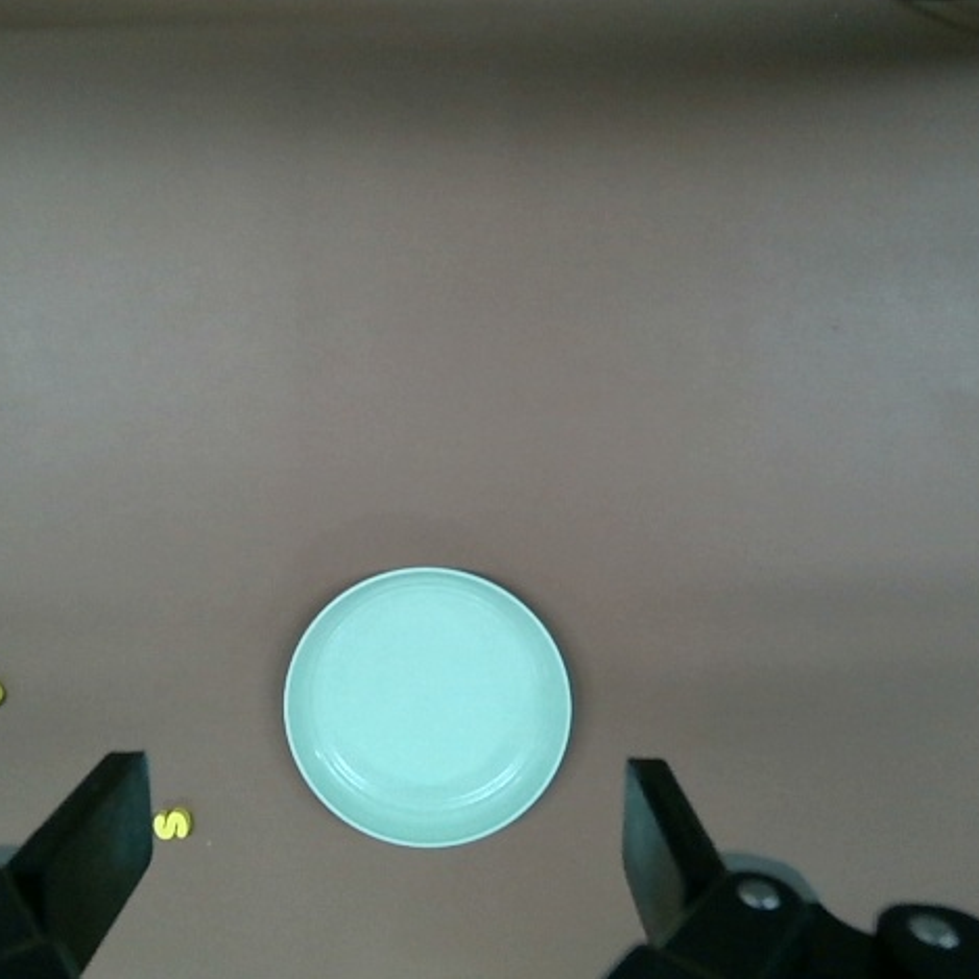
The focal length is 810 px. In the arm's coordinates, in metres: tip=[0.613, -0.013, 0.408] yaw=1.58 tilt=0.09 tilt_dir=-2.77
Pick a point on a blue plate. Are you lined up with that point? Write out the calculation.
Blue plate: at (426, 685)
Where the gripper would land: (445, 546)
Gap right in the picture ≈ -0.015 m
Gap up in the picture ≈ -0.100 m
Picture right, in the arm's axes = (cos(yaw), sin(yaw)) = (cos(1.58), sin(1.58)) = (-0.009, 1.000)
Picture up, in the arm's axes = (-sin(yaw), cos(yaw)) = (-1.000, -0.009)
Move = gap right * picture right + gap up * picture up = -0.015 * (-0.009, 1.000) + (-0.100) * (-1.000, -0.009) = (0.100, -0.014) m
New position = tip + move = (0.613, -0.013) + (0.100, -0.014) = (0.713, -0.027) m
Distance to move = sqrt(0.100^2 + (-0.014)^2) = 0.101 m
Lined up (within 0.02 m)? 0.101 >= 0.02, so no
